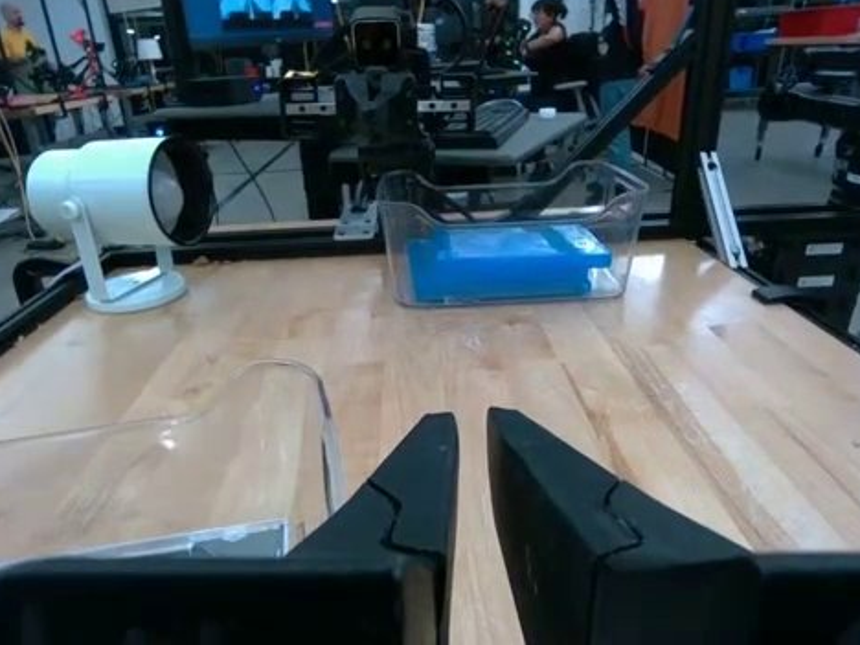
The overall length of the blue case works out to 0.20 m.
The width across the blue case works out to 0.07 m.
